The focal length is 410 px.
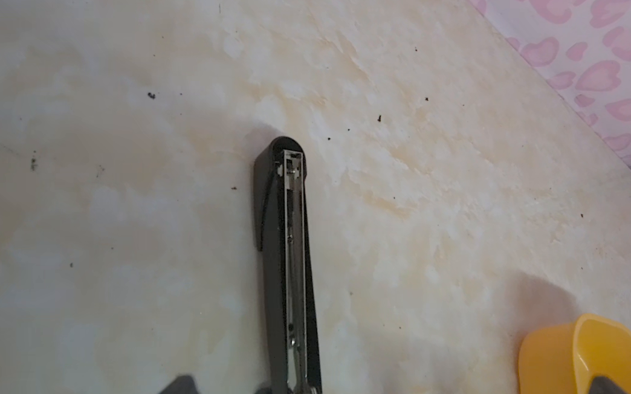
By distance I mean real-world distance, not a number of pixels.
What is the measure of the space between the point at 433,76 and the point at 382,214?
18.6 cm

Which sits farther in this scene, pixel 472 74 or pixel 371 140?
pixel 472 74

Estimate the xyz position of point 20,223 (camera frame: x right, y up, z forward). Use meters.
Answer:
(-0.131, -0.010, 0.214)

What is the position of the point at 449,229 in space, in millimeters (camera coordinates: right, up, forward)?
(129, -30, 374)

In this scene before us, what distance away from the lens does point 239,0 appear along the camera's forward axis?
1.029 feet

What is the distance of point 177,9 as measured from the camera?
0.285m

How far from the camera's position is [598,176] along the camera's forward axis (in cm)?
62.5

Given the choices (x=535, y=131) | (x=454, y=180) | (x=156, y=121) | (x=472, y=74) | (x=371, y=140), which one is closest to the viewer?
(x=156, y=121)

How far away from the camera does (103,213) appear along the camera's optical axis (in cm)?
23.2

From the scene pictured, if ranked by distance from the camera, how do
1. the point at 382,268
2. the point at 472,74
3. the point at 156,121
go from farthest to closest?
the point at 472,74 > the point at 382,268 > the point at 156,121

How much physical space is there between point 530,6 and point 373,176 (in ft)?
1.404

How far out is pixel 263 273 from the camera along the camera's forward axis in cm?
25.6

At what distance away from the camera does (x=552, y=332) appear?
0.353 m

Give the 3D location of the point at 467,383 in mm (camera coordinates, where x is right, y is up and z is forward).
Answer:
(130, -147, 335)

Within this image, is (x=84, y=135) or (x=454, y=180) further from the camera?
(x=454, y=180)

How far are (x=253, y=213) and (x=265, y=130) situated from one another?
5.8cm

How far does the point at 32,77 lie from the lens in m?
0.232

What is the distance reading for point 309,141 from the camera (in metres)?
0.313

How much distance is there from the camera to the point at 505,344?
37.4 cm

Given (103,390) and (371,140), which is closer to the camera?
(103,390)

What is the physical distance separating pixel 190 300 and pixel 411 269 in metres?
0.173

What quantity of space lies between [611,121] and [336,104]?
66.1 centimetres

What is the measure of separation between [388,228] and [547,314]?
0.796 ft
